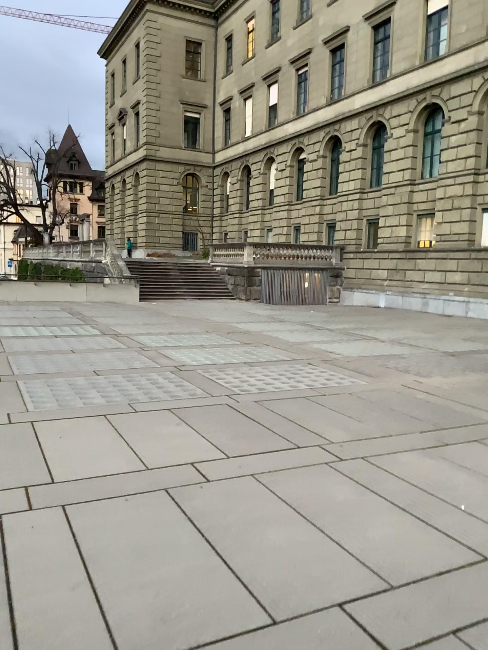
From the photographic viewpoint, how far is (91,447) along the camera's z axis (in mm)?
4723

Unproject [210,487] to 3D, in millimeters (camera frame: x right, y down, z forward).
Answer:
(-245, 1297, 4121)

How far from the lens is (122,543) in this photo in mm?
3256

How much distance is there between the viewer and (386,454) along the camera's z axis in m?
4.99

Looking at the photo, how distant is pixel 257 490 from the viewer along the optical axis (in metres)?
4.11

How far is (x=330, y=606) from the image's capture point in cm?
273

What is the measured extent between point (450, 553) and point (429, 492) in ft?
2.96

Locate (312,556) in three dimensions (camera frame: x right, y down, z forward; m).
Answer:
(0.41, 1.42, 3.21)

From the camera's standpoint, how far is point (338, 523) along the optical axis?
3645 millimetres

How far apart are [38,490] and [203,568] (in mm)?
1560

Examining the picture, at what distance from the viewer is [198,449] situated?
4.88 m

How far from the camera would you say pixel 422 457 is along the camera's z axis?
4957 millimetres

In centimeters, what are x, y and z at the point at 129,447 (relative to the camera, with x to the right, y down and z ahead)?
(-101, 115, 480)

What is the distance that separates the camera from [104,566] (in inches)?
118
